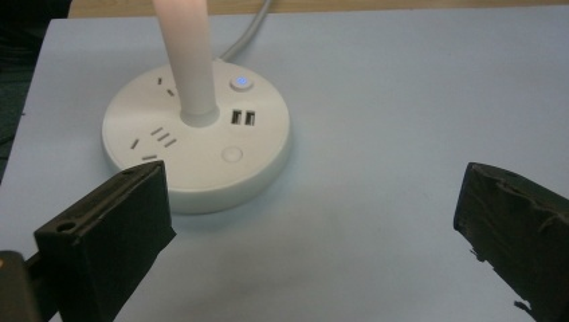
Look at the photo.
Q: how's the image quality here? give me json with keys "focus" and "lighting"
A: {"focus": "slightly soft", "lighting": "indoor, fairly even"}
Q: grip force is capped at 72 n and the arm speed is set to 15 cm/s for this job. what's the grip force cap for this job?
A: the grip force is capped at 72 n.
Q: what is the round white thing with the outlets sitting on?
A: a pale, flat surface
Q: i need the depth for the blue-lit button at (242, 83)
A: 20.5cm
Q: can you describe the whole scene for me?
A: a round white base with power outlets, two usb-style ports and a lit button sits on a pale surface, with a white post rising from its middle and a cable behind it. two dark gripper fingers come in from the left and right edges, and there's a strip of wood-look surface along the top.
